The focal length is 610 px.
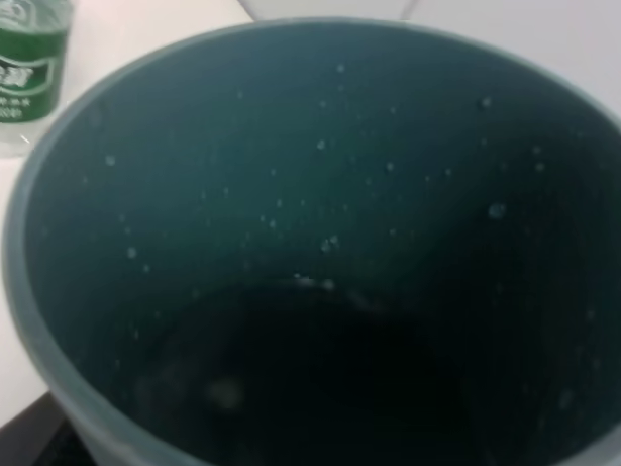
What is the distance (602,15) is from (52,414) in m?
0.399

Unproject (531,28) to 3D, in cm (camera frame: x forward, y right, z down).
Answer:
(41.3, 14.8, -13.7)

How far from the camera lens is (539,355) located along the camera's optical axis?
11.7 centimetres

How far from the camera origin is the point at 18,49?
311 mm

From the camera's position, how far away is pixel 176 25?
21.09 inches

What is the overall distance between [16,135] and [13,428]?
304mm

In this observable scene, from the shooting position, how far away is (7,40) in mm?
305

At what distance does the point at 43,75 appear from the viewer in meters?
0.333

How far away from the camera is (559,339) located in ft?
0.362

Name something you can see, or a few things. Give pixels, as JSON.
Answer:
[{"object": "teal cup", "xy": [319, 242]}]

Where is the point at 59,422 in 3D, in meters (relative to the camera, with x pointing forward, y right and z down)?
(0.095, -0.039, 0.029)

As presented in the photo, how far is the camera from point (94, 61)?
0.447 m

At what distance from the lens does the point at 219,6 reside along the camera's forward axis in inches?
23.43
